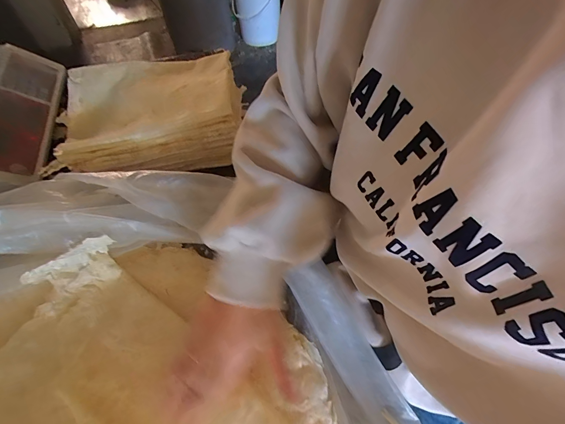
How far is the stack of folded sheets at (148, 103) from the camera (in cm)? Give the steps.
Endpoints: (64, 123), (241, 103)
Real size ≈ 29.9 cm
Apparent size = √((241 − 64)² + (123 − 103)²) = 178 px
Focal length ≈ 320 px
Depth = focal length × real size ÷ apparent size = 320 × 29.9 ÷ 178 = 53.8 cm
